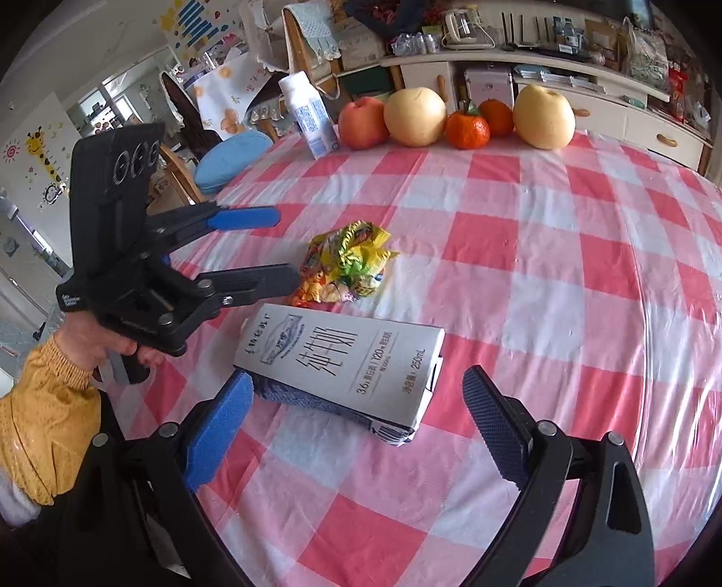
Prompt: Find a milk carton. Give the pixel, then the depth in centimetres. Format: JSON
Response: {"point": [338, 356], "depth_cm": 14}

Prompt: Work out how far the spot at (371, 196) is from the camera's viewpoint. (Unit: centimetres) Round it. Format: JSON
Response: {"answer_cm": 27}

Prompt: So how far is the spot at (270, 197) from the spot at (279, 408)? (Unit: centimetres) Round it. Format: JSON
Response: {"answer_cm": 28}

